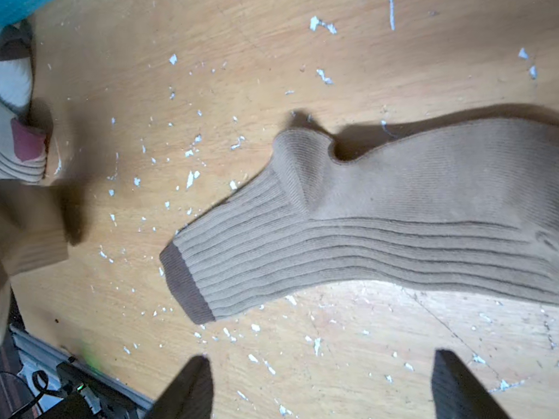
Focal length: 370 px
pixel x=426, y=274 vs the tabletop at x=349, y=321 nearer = pixel x=426, y=274
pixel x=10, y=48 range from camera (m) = 0.351
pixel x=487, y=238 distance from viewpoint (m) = 0.157
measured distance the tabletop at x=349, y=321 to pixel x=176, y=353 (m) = 0.210
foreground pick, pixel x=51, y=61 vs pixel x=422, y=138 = pixel x=422, y=138
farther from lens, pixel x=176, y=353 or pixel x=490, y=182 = pixel x=176, y=353
